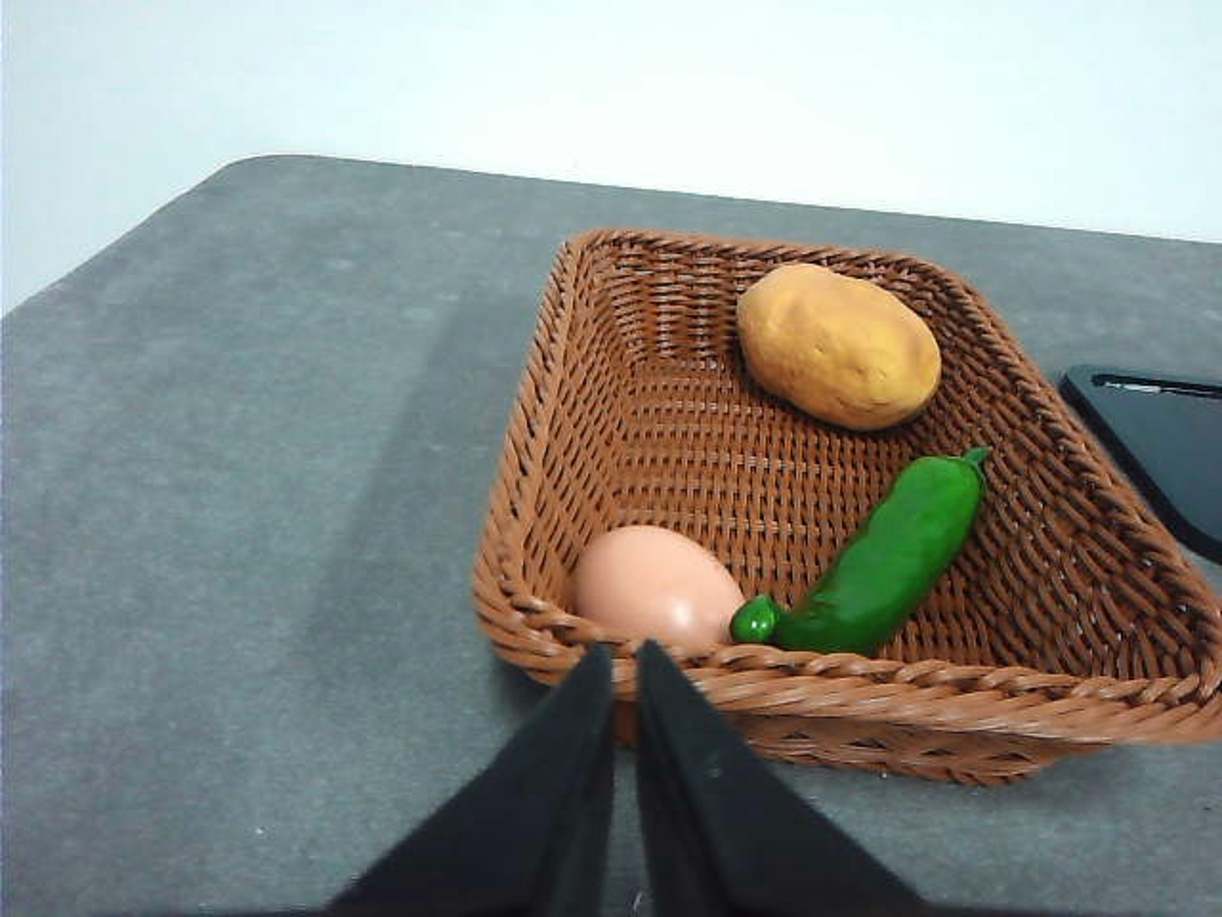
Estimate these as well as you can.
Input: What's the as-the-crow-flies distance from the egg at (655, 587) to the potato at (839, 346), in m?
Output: 0.163 metres.
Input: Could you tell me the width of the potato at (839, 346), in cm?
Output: 6.2 centimetres.
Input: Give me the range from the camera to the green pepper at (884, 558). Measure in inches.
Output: 10.9 inches.
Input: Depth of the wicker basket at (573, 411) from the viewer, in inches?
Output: 12.4 inches.
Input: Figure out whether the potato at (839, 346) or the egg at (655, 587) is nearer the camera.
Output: The egg.
